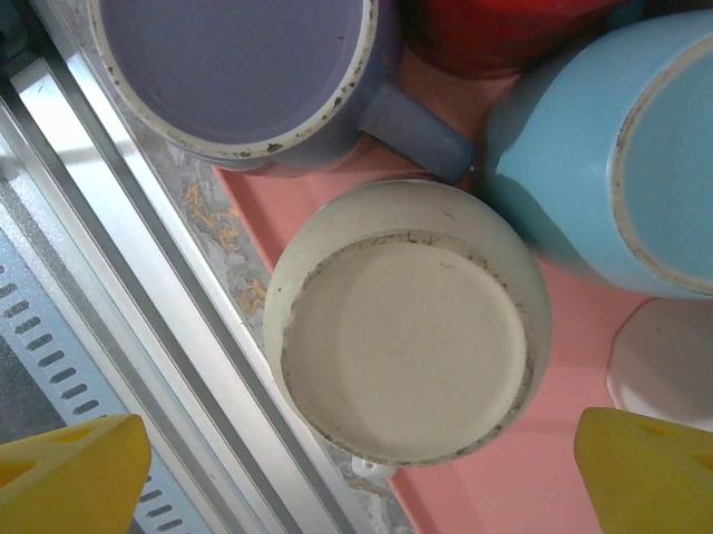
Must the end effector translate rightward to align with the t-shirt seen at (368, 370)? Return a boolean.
This photo doesn't show any t-shirt.
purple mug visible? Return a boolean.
true
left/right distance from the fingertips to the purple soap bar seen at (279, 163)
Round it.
No purple soap bar in view, so I can't say.
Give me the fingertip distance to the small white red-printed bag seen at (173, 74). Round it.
I can't find the small white red-printed bag in this picture.
